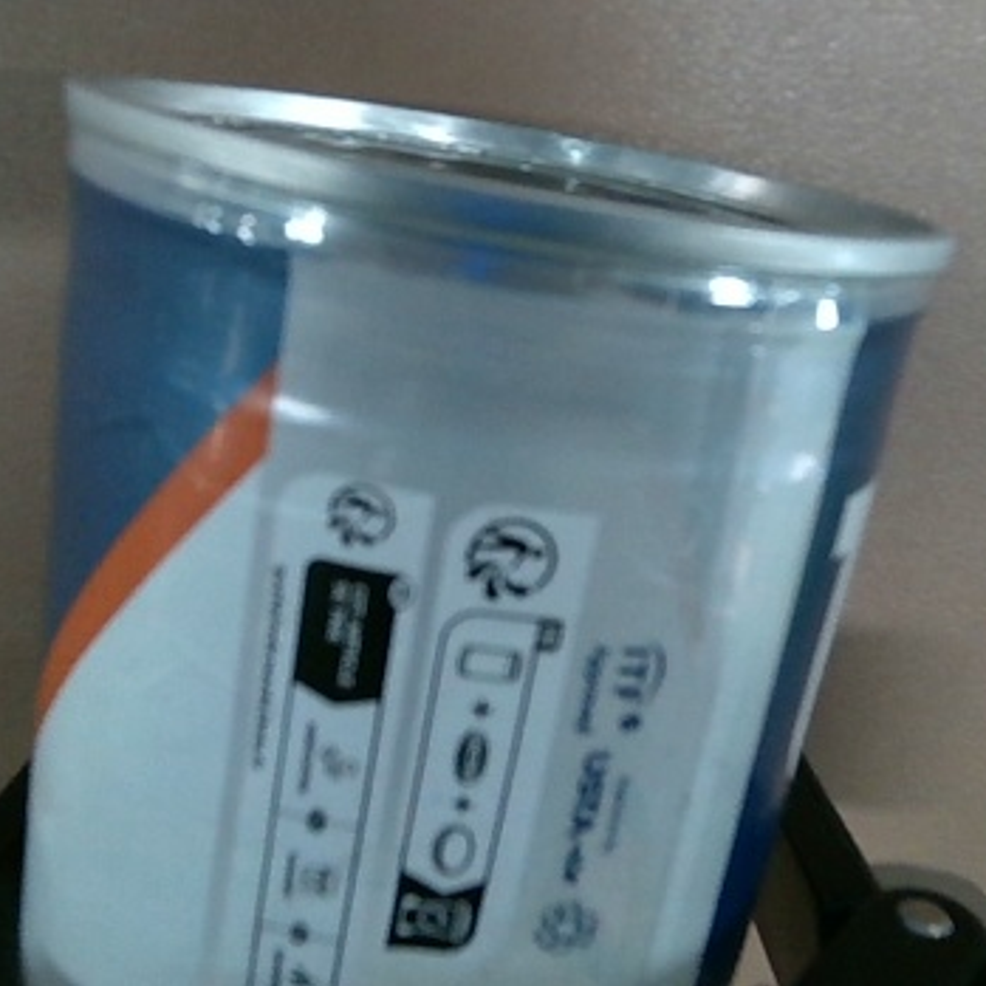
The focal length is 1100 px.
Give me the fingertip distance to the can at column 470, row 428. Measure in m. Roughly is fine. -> approximately 0.10 metres
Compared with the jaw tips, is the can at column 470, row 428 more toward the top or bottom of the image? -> top
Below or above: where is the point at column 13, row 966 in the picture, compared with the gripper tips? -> below
